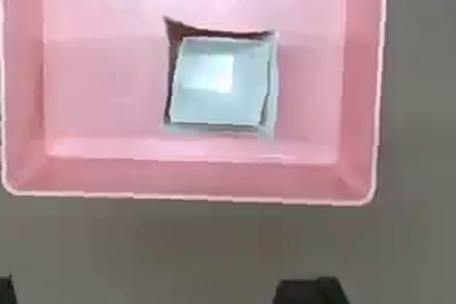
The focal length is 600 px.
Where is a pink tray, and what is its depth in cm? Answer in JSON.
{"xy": [30, 56], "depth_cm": 56.4}
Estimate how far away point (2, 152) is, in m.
0.514
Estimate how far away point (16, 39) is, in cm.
52.7
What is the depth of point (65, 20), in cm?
59.5
